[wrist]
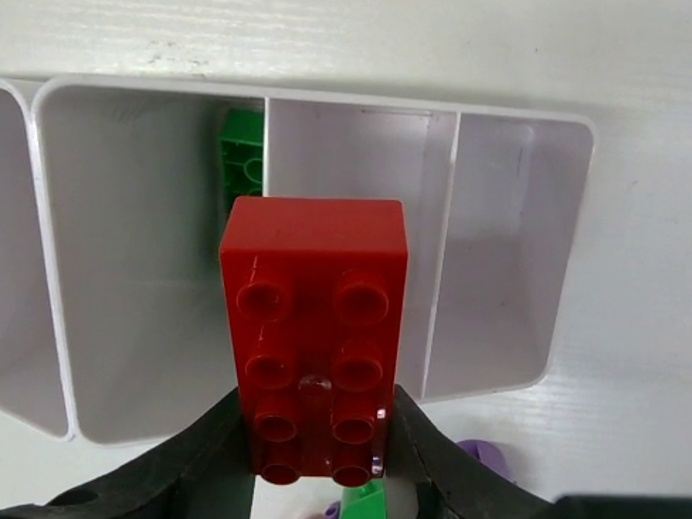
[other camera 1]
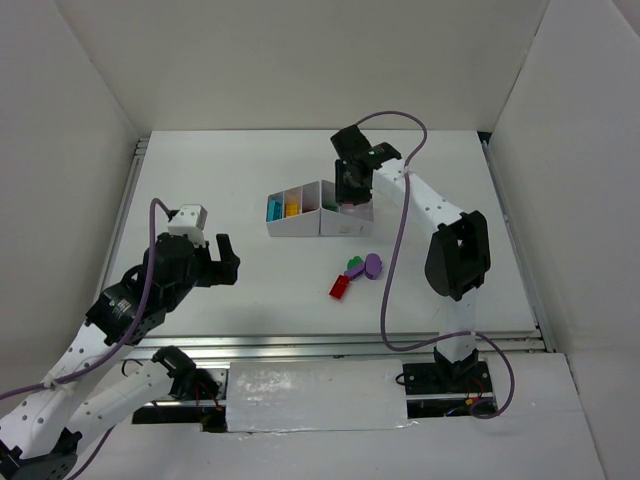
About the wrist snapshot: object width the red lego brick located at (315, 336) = 3.2 cm.
